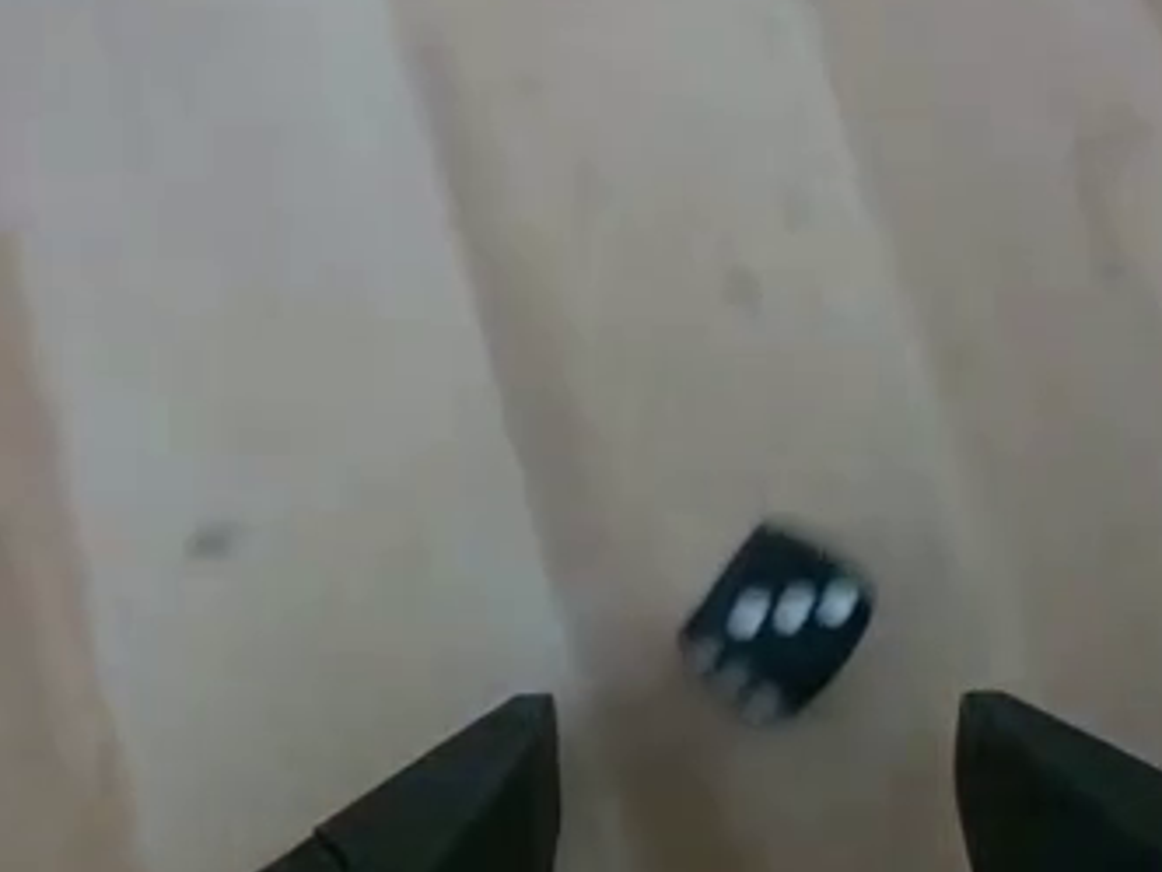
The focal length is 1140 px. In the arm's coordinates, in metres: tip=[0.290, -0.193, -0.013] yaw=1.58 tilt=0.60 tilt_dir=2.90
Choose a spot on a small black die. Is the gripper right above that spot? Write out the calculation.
Small black die: pixel (782, 625)
Where the gripper would land: (765, 734)
Offset right in the picture ≈ 0.000 m
Offset up in the picture ≈ 0.010 m
Picture right, in the arm's axes = (cos(yaw), sin(yaw)) = (cos(1.58), sin(1.58)) = (-0.009, 1.000)
Picture up, in the arm's axes = (-sin(yaw), cos(yaw)) = (-1.000, -0.009)
Move = offset right × picture right + offset up × picture up = 0.000 × (-0.009, 1.000) + 0.010 × (-1.000, -0.009) = (-0.010, 0.000) m
Goal = tip + move = (0.290, -0.193) + (-0.010, 0.000) = (0.280, -0.193) m
Length of the move = √((-0.010)² + 0.000²) = 0.010 m
Lined up (within 0.02 m)? 0.010 < 0.02, so yes
